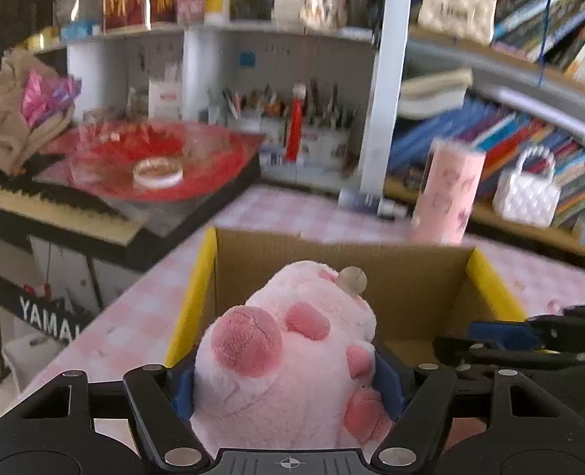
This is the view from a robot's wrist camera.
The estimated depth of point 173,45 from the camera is 909 millimeters.
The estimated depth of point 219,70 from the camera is 808 millimeters.
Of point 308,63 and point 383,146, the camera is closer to point 383,146.
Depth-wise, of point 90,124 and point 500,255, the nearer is point 500,255.
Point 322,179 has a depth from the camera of 724 millimeters.
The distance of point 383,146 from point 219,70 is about 466 millimeters.
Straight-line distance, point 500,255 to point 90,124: 903 millimeters.
